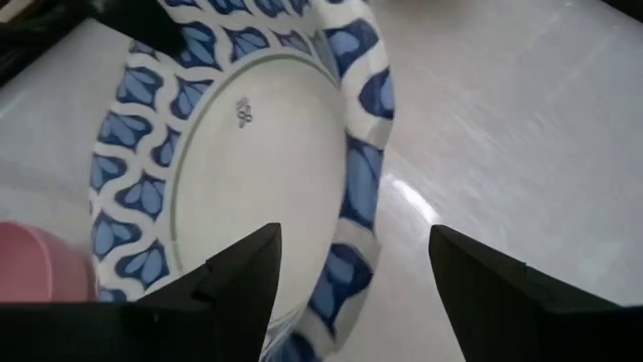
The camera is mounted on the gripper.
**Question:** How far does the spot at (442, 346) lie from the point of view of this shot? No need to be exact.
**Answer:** 258 mm

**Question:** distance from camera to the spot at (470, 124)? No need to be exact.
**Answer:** 308 mm

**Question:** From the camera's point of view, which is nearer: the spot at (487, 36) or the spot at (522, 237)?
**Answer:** The spot at (522, 237)

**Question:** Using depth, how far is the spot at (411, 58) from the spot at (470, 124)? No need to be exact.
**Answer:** 94 mm

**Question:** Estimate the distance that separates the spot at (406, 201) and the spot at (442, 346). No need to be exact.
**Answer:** 121 mm

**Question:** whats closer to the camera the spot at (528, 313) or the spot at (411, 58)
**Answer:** The spot at (528, 313)

